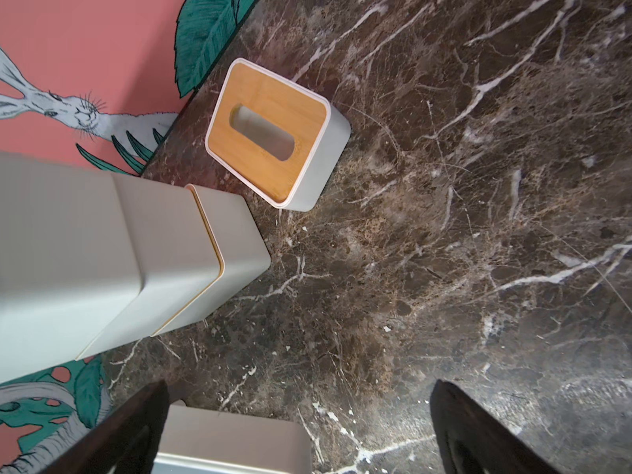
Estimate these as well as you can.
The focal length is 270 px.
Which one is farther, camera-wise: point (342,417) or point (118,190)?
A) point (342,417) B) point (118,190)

A)

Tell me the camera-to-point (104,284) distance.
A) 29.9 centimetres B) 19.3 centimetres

B)

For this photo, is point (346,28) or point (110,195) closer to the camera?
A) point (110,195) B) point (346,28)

A)

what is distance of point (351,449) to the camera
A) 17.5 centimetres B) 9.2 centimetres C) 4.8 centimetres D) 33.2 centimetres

D)

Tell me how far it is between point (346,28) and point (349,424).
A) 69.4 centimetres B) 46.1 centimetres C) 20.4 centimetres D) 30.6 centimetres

B)

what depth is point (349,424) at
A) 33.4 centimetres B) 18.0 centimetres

A)

